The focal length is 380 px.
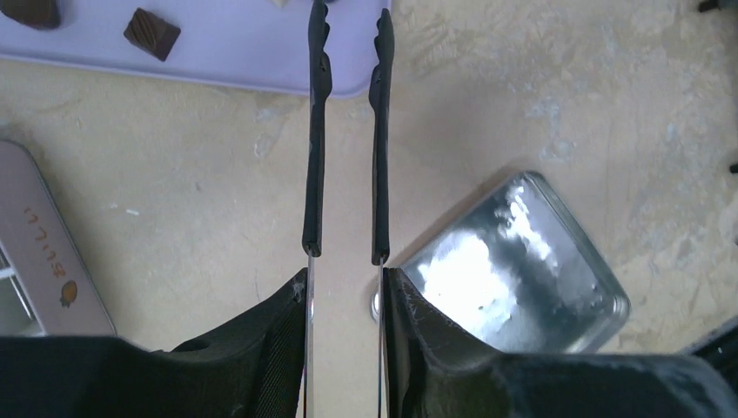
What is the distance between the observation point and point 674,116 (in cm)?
33.6

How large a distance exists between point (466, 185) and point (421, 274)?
8.5cm

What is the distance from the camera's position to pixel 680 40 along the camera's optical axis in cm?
32.6

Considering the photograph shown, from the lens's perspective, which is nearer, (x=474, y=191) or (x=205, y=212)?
(x=205, y=212)

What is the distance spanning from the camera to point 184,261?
299 mm

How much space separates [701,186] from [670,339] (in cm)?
15.2

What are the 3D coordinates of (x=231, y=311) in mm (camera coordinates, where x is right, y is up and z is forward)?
(-118, -82, 309)

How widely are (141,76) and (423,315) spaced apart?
0.904 feet

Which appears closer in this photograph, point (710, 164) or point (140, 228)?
point (140, 228)

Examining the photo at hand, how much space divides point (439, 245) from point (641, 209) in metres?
0.198

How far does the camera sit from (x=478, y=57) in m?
0.306

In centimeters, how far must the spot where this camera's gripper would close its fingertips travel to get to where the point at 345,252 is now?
16.7

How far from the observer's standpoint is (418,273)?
1.052 ft

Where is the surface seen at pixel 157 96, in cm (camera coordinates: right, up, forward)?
(-16.4, 8.8, 28.0)

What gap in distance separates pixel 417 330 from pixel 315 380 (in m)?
0.274

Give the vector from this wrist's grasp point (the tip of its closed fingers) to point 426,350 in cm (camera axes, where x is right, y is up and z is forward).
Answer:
(1.8, -0.3, -7.3)

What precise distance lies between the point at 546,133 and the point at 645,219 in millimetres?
130

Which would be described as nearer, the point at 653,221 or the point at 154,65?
the point at 154,65

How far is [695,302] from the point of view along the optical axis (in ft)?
1.202

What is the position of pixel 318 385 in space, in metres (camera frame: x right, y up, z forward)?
(-0.050, -0.152, 0.328)

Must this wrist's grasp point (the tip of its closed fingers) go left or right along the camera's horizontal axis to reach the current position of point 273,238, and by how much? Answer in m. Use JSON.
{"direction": "left", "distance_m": 0.075}

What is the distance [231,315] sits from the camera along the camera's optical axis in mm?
310

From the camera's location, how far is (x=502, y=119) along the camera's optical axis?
1.037ft

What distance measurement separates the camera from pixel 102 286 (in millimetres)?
293

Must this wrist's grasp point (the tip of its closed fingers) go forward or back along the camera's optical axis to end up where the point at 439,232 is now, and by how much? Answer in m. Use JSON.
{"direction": "forward", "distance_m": 0.173}
